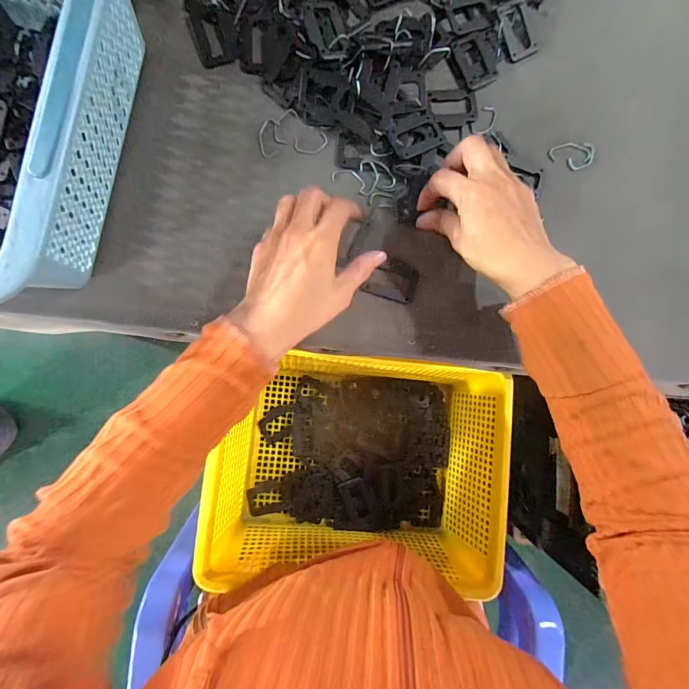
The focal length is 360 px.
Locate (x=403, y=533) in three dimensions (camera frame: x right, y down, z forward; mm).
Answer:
(73, 234, 448)

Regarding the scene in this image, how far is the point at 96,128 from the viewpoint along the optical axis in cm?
27.7

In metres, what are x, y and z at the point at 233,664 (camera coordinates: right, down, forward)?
(-0.055, 0.159, 0.179)

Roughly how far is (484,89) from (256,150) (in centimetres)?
23.0

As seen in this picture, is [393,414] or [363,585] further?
[393,414]

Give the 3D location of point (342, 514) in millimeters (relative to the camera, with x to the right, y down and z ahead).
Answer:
(-2, 206, 438)

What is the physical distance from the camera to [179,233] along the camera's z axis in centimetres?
33.2

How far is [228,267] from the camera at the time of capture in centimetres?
33.8

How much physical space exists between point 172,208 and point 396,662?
37.2 centimetres

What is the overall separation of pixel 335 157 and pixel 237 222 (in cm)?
11.3

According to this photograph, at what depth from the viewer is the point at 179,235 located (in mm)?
332

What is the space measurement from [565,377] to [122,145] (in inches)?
16.41

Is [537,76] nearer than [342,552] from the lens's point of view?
No

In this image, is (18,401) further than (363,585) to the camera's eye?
Yes

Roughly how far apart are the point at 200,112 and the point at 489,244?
0.287 metres

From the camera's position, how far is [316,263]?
261mm

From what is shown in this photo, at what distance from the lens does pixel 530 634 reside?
0.430 metres

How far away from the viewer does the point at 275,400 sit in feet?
1.497

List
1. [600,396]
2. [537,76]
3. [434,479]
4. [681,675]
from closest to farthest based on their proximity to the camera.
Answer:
[681,675] < [600,396] < [537,76] < [434,479]

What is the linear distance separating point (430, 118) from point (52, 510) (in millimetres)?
431

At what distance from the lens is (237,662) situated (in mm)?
181

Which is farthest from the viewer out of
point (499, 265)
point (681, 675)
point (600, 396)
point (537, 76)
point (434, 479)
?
point (434, 479)

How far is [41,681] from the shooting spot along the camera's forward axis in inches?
6.64
